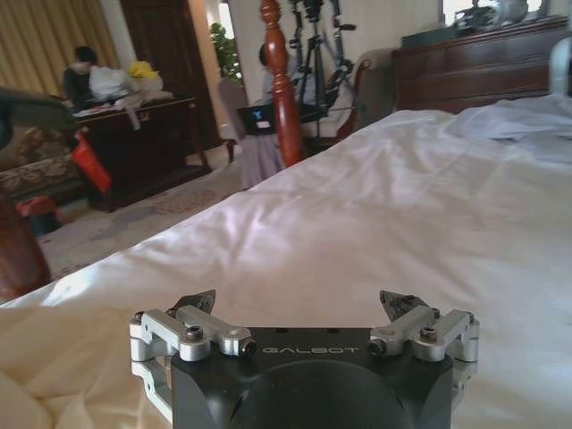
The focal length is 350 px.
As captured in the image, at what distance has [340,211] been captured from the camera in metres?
0.604

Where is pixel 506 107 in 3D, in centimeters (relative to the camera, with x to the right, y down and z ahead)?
(56.3, -27.4, 86.9)

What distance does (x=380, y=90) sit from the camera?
2.856 meters

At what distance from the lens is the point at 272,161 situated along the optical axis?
278.3 centimetres

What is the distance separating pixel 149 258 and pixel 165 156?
3.281 meters

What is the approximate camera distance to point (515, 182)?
615 millimetres

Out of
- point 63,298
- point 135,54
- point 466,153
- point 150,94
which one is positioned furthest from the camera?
point 135,54

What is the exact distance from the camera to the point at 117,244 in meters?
2.324

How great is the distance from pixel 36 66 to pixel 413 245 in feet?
15.874

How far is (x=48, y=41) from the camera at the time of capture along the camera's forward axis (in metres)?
3.998

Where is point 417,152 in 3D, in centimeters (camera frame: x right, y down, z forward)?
(34.7, -16.5, 88.9)

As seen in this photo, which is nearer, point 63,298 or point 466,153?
point 63,298

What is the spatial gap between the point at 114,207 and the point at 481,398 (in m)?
3.198

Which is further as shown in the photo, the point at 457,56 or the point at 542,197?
the point at 457,56

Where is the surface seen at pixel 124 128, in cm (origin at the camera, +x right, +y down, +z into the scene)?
(-135.1, -76.5, 299.8)

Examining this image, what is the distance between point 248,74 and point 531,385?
4.546 m

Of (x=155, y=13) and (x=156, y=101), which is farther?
(x=155, y=13)

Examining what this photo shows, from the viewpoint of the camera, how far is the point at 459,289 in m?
0.387

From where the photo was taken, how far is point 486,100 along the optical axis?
2419mm

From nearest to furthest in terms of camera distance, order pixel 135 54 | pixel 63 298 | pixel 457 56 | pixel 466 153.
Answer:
pixel 63 298
pixel 466 153
pixel 457 56
pixel 135 54

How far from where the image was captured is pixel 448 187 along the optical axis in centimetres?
63.9

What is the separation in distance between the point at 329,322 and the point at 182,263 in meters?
0.272

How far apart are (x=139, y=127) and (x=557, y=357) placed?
10.795 ft
